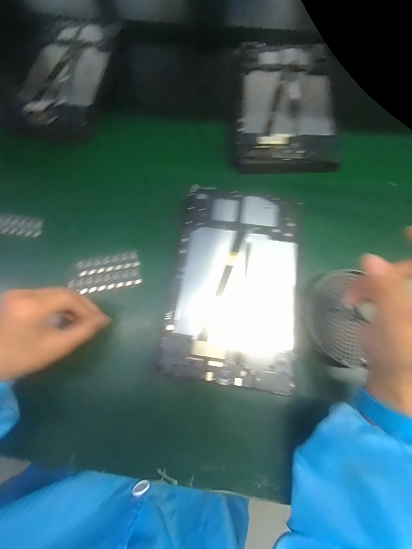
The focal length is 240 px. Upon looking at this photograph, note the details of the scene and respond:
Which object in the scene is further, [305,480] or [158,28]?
[158,28]

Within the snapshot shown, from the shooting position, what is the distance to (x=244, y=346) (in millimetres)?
262

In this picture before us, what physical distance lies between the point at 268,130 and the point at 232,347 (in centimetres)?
32.1

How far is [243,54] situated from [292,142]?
0.639ft

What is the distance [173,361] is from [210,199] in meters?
0.21

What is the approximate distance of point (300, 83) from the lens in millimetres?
383

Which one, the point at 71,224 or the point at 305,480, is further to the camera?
the point at 71,224

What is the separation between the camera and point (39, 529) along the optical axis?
0.21 meters

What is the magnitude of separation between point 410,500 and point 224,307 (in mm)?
208

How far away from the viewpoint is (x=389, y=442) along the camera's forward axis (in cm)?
17.7

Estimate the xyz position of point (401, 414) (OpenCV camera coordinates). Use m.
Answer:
(0.154, 0.110, 0.186)

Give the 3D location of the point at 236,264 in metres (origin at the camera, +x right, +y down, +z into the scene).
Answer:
(0.038, -0.013, 0.291)

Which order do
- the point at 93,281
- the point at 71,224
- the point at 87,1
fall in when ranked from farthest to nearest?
the point at 87,1 → the point at 71,224 → the point at 93,281

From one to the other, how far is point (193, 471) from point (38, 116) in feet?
1.78

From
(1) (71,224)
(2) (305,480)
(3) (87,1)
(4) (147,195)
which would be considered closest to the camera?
(2) (305,480)

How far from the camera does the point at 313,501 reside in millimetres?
216

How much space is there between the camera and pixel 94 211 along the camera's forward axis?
1.544 ft

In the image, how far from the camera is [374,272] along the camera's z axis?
0.592 feet

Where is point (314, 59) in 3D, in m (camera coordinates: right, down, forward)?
(0.181, -0.360, 0.396)

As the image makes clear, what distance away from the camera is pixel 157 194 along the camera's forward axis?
1.702ft

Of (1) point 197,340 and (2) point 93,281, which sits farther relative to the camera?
(2) point 93,281

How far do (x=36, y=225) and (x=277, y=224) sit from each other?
1.109ft

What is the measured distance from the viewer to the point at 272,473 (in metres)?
0.25
